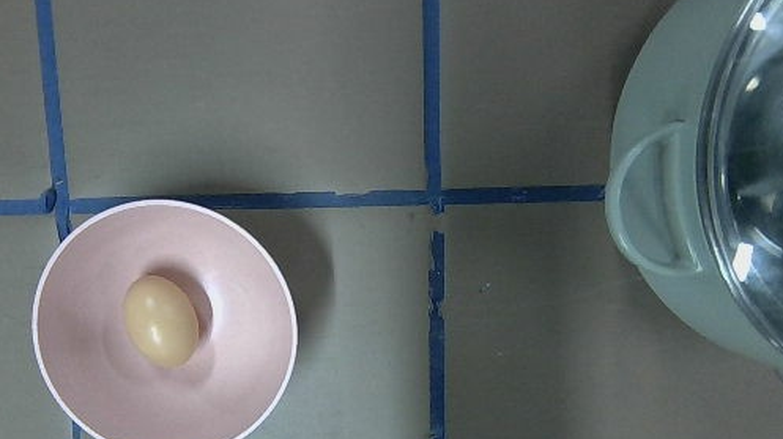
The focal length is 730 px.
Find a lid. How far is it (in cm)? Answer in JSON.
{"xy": [772, 132], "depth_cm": 40.9}
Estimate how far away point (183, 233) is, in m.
0.45
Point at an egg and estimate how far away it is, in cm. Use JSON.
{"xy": [159, 317], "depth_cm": 44.4}
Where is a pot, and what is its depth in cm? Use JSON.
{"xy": [727, 148], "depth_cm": 32.3}
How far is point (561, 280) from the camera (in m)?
0.47
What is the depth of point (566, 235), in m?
0.46
